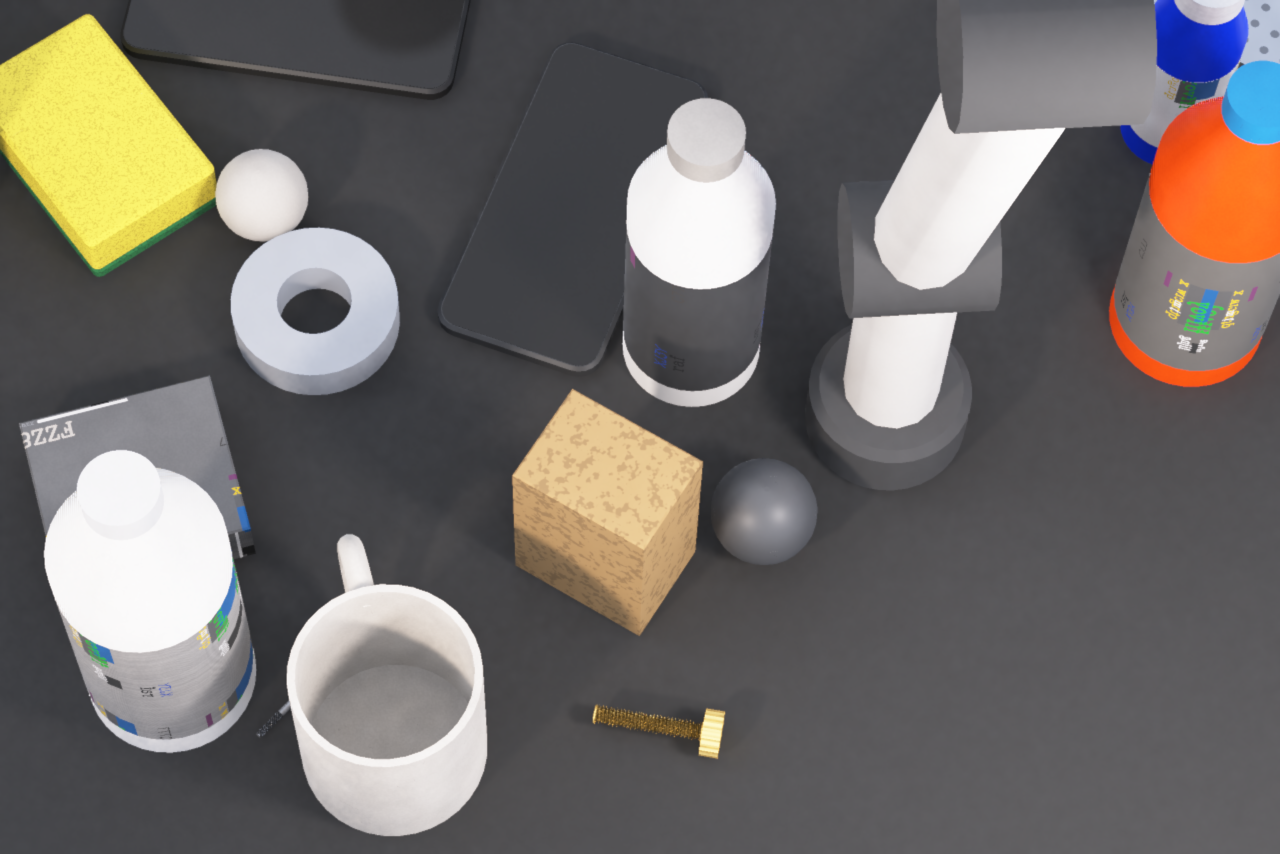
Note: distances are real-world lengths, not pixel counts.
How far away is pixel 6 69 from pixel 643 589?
1.230 feet

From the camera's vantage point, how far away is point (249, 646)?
134.7 cm

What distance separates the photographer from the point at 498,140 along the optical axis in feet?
4.882

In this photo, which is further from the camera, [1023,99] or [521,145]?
[521,145]

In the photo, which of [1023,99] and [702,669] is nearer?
[1023,99]

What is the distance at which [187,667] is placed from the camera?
1.288 m

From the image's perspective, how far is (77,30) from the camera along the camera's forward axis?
1473mm

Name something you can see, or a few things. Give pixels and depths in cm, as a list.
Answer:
- ball [763,511]: 136.6 cm
- bottle [151,604]: 124.0 cm

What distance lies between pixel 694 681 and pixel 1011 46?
0.473m

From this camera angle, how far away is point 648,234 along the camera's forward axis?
1.321 meters

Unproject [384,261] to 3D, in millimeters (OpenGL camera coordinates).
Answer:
(-110, 71, -1439)

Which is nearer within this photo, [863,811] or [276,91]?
[863,811]

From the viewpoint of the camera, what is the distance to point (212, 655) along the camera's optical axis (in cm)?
129.5

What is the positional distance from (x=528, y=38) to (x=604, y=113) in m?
0.056

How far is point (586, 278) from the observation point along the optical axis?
4.755 ft

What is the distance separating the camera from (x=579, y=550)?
1.344 metres

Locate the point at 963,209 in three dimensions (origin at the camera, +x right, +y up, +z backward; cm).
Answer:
(10.9, 7.4, -113.4)

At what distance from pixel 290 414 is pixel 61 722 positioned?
165 millimetres
